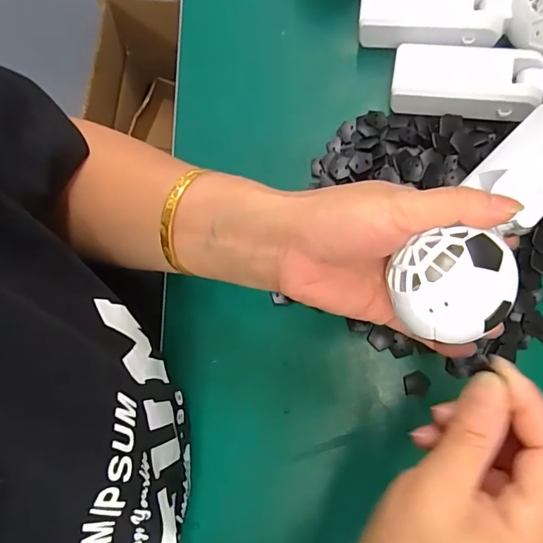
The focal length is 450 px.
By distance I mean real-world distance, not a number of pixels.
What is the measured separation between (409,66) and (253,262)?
0.210 m

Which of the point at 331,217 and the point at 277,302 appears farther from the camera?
the point at 277,302

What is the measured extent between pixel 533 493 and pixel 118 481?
16.6 cm

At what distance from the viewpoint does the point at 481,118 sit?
0.329 metres

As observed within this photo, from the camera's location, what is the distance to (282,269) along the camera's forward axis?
22.8 centimetres

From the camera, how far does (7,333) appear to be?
7.07 inches

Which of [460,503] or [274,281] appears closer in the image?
[460,503]

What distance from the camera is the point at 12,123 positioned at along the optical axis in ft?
0.746

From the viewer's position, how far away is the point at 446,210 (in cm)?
19.8

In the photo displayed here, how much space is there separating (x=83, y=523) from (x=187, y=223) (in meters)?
0.143

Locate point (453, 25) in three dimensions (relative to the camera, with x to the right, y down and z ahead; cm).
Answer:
(13.7, -18.5, 33.2)

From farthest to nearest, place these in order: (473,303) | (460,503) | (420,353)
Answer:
1. (420,353)
2. (473,303)
3. (460,503)

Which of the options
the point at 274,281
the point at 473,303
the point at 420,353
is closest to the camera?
the point at 473,303

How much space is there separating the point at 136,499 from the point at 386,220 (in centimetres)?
16.4

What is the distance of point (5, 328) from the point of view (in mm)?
180

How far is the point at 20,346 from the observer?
0.182 m

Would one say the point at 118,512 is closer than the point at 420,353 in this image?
Yes

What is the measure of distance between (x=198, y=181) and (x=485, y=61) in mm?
231

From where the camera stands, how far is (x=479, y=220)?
19.9 cm

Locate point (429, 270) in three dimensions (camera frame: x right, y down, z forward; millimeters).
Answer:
(73, 0, 200)

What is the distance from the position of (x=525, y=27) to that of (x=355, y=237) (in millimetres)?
247

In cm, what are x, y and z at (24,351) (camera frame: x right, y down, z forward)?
(-9.2, 3.1, 18.3)

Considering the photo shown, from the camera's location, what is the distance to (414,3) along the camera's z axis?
34.0 cm
